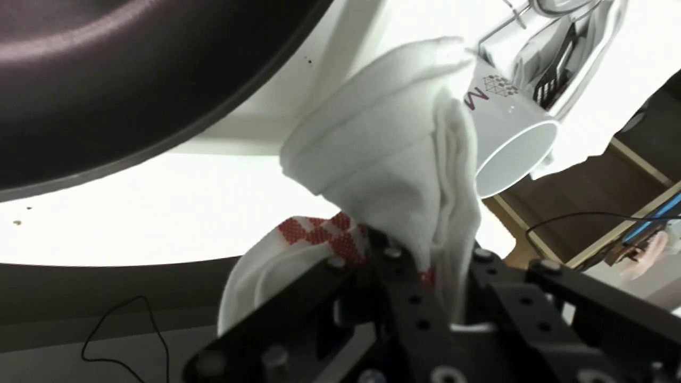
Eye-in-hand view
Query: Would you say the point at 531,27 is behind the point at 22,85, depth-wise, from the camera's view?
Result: Yes
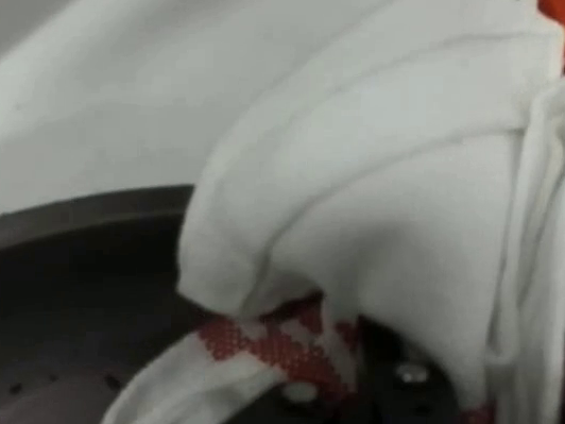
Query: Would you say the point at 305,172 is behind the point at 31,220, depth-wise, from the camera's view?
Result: No
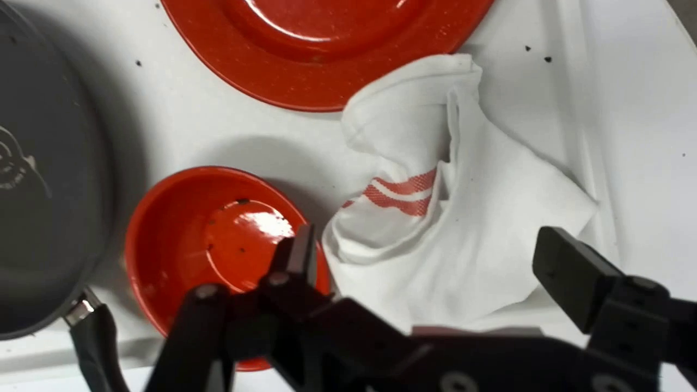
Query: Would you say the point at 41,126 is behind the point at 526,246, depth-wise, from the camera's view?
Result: Yes
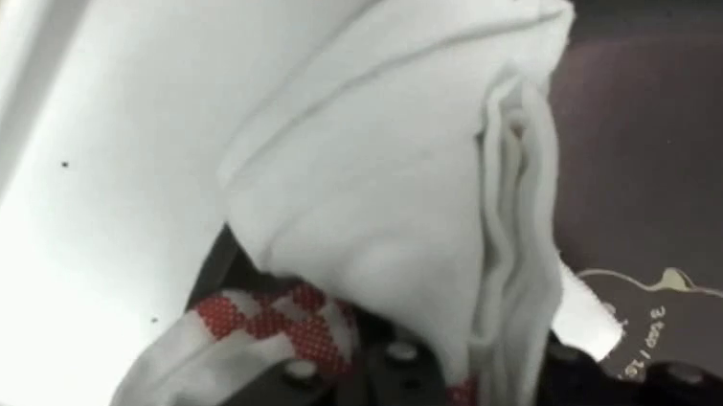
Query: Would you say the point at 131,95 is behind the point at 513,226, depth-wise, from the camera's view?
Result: Yes
